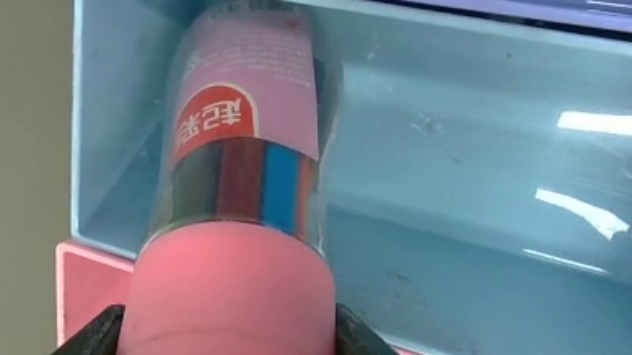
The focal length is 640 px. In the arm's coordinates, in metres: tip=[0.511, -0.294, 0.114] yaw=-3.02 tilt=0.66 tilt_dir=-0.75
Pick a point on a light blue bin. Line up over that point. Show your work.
Light blue bin: pixel (476, 189)
Spot straight below the gripper: (327, 224)
Offset right in the picture: about 0.042 m
Offset up in the picture: about 0.013 m
Picture right, in the arm's axes = (cos(yaw), sin(yaw)) = (cos(-3.02), sin(-3.02)) = (-0.993, -0.121)
Picture up, in the arm's axes = (-sin(yaw), cos(yaw)) = (0.121, -0.993)
Move = offset right * picture right + offset up * picture up = 0.042 * (-0.993, -0.121) + 0.013 * (0.121, -0.993) = (-0.040, -0.018) m
Goal = tip + move = (0.511, -0.294) + (-0.040, -0.018) = (0.471, -0.312) m
Length of the move = sqrt((-0.040)^2 + (-0.018)^2) = 0.044 m
Lined up already (within 0.02 m)? 0.044 >= 0.02, so no
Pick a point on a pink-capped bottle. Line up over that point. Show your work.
Pink-capped bottle: pixel (223, 319)
Spot straight below the gripper: (327, 224)
Offset right in the picture: about 0.014 m (measured in the arm's xy plane; from this camera angle, the point appears left of the landing spot)
Offset up in the picture: about 0.018 m (measured in the arm's xy plane; from this camera angle, the point appears below the landing spot)
Picture right, in the arm's axes = (cos(yaw), sin(yaw)) = (cos(-3.02), sin(-3.02)) = (-0.993, -0.121)
Picture up, in the arm's axes = (-sin(yaw), cos(yaw)) = (0.121, -0.993)
Move = offset right * picture right + offset up * picture up = 0.014 * (-0.993, -0.121) + 0.018 * (0.121, -0.993) = (-0.012, -0.020) m
Goal = tip + move = (0.511, -0.294) + (-0.012, -0.020) = (0.499, -0.314) m
Length of the move = sqrt((-0.012)^2 + (-0.020)^2) = 0.023 m
Lined up already (within 0.02 m)? 0.023 >= 0.02, so no
